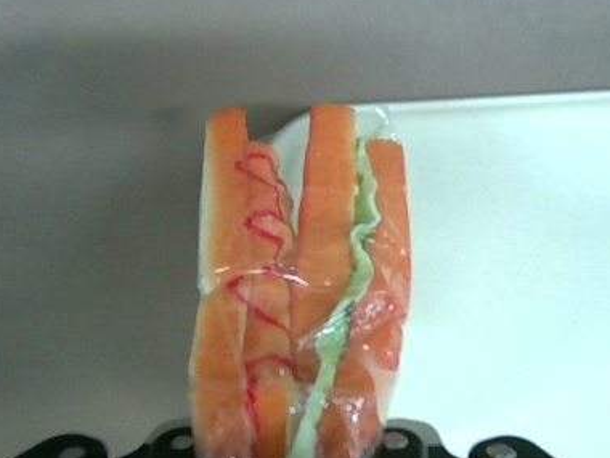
**Question:** sandwich visible? Answer yes or no.
**Answer:** Yes.

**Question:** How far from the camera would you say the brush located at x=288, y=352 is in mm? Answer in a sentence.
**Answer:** I'd need a view that shows the brush, and this one doesn't.

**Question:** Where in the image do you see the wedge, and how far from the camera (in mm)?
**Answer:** I can't spot any wedge.

**Question:** For the log: distance between the spot at x=193, y=249 and the spot at x=233, y=396 in mm? Answer in a sentence.
**Answer:** The segment joining the spot at x=193, y=249 and the spot at x=233, y=396 has a length of 146 millimetres.

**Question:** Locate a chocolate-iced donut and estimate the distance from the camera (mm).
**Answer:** I can't answer that: there isn't a chocolate-iced donut in the photo.

**Question:** The spot at x=296, y=201 or the spot at x=414, y=129, which one's closer? Answer in a sentence.
**Answer:** Comparing the spot at x=414, y=129 with the spot at x=296, y=201, the nearer to the camera is the spot at x=296, y=201.

